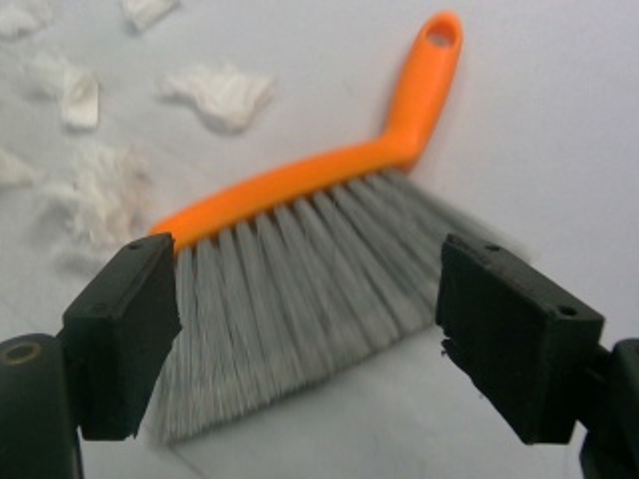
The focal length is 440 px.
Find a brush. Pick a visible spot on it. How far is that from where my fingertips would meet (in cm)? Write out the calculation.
Where the fingertips would meet: at (303, 264), depth: about 11.2 cm
Brush: at (308, 244), depth: about 16.0 cm
Forward = object depth - fingertip depth = 16.0 - 11.2 = 4.8 cm
Right of the fingertips: about 0.6 cm
Down from the fingertips: about -0.4 cm
Distance = sqrt(forward^2 + right^2 + down^2) = sqrt(4.8^2 + 0.6^2 + (-0.4)^2) = 4.9 cm
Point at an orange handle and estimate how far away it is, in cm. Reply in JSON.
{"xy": [324, 170], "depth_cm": 17.1}
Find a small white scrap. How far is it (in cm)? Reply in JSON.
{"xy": [230, 94], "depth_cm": 21.1}
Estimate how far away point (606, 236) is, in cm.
18.1
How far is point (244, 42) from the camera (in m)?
0.237
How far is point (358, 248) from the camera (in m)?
0.159
